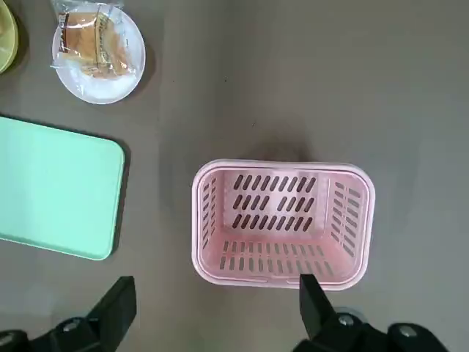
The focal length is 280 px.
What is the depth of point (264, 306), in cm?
61.9
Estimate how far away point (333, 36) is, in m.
0.526
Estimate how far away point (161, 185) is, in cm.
59.1
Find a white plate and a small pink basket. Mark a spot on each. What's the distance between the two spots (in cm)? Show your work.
White plate: pixel (95, 91), depth ≈ 56.4 cm
Small pink basket: pixel (272, 223), depth ≈ 59.1 cm
Offset across the image ≈ 44.7 cm
Depth offset = 59.1 - 56.4 = 2.7 cm
Total distance = √(offset across the image² + depth offset²) = √(44.7² + 2.7²) = 44.8 cm
